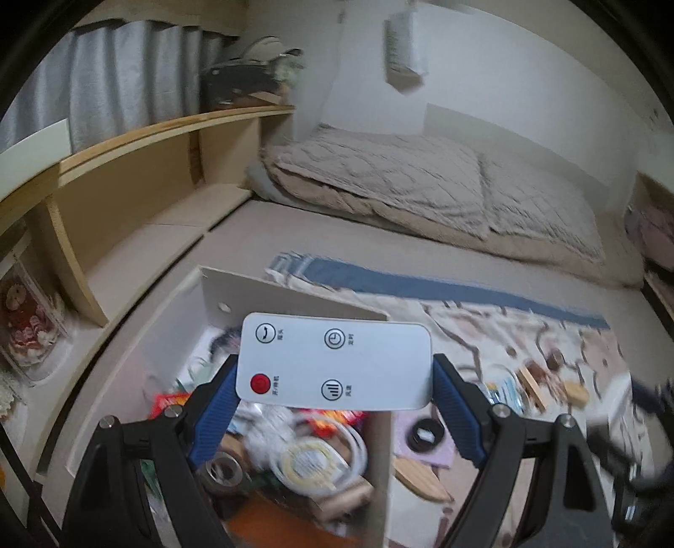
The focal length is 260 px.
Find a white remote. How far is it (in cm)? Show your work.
Position in the image: (293, 360)
Opposite edges: (332, 409), (338, 319)
Span in the image = sqrt((338 - 332)^2 + (409 - 319)^2) = 90 px
Physical span ≈ 3.9 cm
Depth = focal length * physical span / span in the image = 260 * 3.9 / 90 = 11.3 cm
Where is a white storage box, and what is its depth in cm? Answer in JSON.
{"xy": [211, 301], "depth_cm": 34.9}
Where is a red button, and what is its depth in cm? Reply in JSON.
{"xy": [260, 383], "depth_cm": 9.9}
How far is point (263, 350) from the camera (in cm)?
10.5
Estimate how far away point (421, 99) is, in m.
0.806
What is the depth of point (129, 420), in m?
0.180
